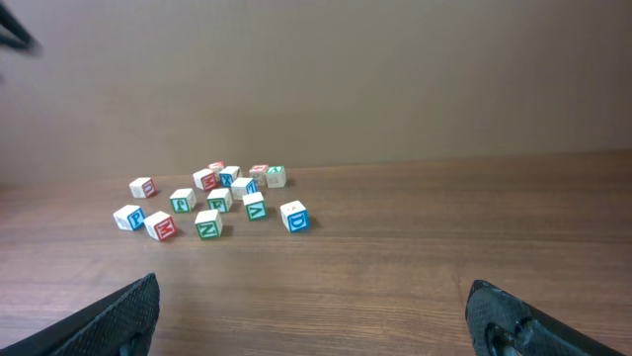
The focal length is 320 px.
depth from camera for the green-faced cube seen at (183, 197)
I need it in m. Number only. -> 0.544
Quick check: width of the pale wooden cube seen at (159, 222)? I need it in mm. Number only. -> 38
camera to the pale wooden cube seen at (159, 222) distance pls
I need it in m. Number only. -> 0.474
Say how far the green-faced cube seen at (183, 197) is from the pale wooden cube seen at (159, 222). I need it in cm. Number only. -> 7.8
